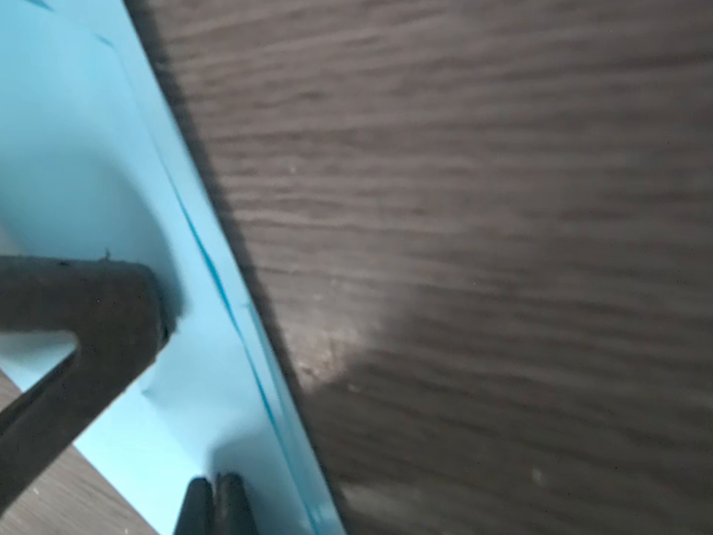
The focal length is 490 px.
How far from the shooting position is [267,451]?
0.089m

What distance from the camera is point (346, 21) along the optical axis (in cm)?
6.1

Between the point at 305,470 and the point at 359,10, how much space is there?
0.068 metres

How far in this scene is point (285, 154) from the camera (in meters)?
0.070

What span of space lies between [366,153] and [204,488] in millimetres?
60

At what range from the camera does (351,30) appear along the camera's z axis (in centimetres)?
6.1

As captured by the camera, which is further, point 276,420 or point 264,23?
point 276,420

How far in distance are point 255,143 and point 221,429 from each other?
5.1cm

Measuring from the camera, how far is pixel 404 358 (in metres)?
0.074

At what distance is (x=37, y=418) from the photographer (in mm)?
70

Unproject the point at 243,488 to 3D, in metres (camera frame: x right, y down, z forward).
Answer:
(-0.020, 0.036, 0.088)

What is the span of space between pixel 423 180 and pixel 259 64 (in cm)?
2.7

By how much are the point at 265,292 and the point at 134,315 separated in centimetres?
2.3

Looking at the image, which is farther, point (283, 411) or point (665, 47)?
point (283, 411)

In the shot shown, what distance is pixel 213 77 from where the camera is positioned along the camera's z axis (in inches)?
2.74

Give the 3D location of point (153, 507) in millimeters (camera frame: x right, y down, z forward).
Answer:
(-46, 51, 109)

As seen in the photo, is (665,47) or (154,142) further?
(154,142)

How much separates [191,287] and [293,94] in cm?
3.7

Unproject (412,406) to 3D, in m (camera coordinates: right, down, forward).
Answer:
(0.007, 0.018, 0.076)

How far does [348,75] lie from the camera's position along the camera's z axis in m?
0.063

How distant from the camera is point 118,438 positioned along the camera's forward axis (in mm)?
106
